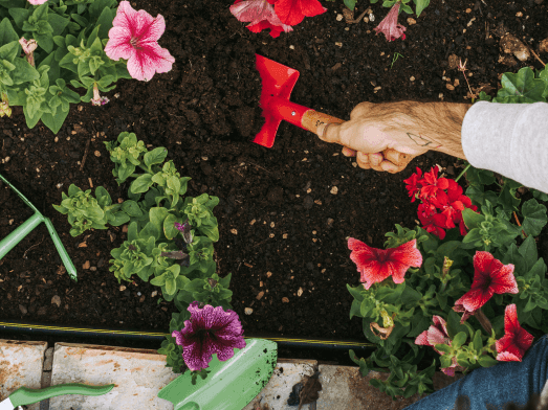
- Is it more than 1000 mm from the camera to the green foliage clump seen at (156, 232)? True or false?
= false
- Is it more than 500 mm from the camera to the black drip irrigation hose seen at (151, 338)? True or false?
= true
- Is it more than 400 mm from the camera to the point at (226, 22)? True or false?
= true
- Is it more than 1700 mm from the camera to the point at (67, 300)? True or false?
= false
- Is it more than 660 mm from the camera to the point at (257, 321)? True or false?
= true
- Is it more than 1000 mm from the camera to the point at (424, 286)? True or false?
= false
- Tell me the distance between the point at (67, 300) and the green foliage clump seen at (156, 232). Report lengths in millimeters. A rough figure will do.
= 179
